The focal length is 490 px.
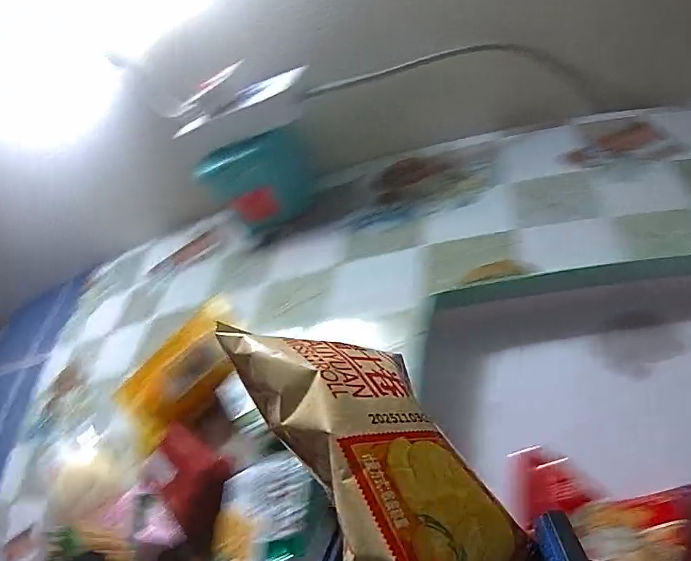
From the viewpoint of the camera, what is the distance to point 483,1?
14.23 inches

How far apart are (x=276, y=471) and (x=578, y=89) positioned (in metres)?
0.40

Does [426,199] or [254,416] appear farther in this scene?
[426,199]

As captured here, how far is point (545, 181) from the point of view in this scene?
35.8 cm

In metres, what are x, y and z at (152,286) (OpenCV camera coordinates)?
(-0.206, -0.002, 0.500)

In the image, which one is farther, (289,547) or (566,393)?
(566,393)

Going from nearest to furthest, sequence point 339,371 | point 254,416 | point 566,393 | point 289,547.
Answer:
point 339,371, point 289,547, point 566,393, point 254,416

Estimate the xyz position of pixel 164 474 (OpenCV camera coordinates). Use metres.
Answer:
(-0.114, 0.109, 0.267)

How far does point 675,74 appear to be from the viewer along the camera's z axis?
1.170 feet

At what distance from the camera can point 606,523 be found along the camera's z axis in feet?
0.45

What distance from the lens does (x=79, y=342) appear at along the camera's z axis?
0.50 m

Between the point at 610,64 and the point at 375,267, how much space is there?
0.934 feet

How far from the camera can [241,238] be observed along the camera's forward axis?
0.48 metres

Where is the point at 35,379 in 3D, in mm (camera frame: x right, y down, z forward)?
(-379, 92, 500)

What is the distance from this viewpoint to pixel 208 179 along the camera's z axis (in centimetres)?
42.8

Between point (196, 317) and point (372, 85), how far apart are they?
258 millimetres

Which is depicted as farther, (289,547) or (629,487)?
(289,547)

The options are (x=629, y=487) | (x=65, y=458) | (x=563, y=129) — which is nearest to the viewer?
(x=629, y=487)

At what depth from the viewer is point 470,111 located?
17.02 inches

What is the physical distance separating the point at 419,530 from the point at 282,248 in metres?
0.36

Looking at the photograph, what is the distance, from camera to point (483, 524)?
0.09 metres

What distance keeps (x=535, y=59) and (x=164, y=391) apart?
0.40 meters

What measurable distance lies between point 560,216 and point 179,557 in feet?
1.11
